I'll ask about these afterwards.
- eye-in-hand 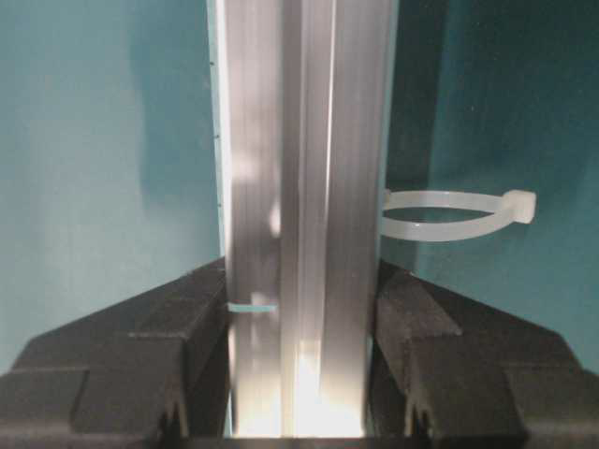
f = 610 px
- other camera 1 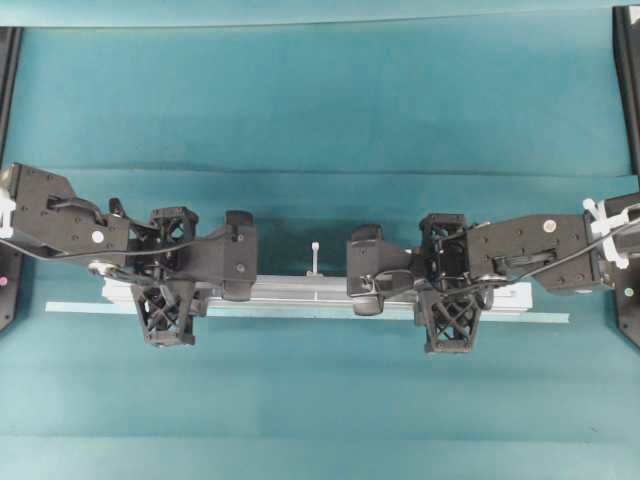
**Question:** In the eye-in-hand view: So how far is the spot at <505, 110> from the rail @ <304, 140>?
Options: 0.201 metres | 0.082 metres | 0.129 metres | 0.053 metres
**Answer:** 0.082 metres

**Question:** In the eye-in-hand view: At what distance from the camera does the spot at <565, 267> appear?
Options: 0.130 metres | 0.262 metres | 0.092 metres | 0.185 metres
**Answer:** 0.185 metres

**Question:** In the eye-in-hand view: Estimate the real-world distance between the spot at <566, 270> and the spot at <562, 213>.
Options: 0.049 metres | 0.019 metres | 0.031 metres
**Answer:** 0.019 metres

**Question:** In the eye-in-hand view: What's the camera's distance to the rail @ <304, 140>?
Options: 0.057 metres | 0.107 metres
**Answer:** 0.107 metres

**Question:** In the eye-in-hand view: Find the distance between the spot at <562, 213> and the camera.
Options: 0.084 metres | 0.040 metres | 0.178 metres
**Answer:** 0.178 metres

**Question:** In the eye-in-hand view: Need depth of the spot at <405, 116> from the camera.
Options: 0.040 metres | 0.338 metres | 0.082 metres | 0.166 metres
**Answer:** 0.166 metres

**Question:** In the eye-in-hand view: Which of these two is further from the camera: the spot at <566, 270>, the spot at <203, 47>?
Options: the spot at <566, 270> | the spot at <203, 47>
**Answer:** the spot at <566, 270>

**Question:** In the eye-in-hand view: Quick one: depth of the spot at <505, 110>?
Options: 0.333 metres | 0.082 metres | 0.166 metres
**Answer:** 0.166 metres

